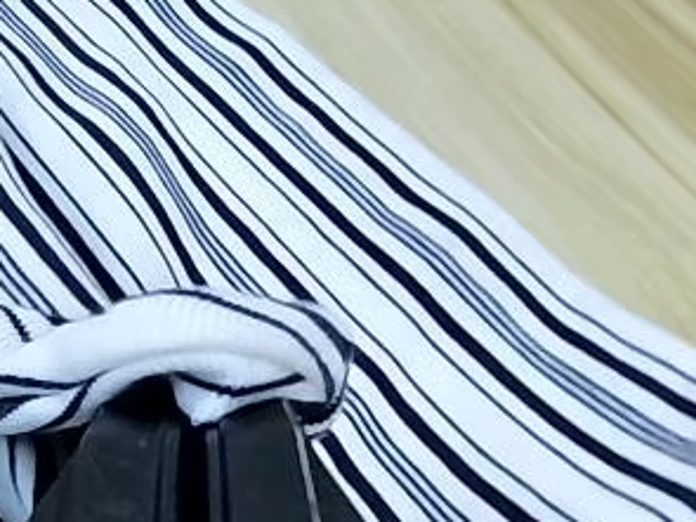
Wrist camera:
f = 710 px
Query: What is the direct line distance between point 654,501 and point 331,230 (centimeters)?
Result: 8.1 centimetres
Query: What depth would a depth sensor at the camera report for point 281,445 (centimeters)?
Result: 7.3 centimetres
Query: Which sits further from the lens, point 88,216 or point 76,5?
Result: point 76,5
